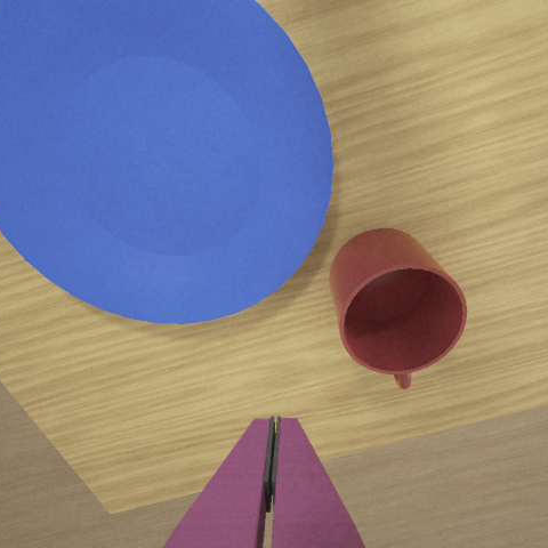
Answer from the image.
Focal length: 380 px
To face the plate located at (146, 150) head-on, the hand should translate 0.103 meters left and 0.070 meters up.
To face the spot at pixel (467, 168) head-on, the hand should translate 0.136 meters right and 0.055 meters up.
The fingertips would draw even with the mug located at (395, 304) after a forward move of 0.201 meters.
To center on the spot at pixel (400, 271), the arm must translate right.
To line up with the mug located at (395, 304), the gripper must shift right.
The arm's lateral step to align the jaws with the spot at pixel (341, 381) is 0.045 meters right.
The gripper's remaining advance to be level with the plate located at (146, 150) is 0.192 meters.
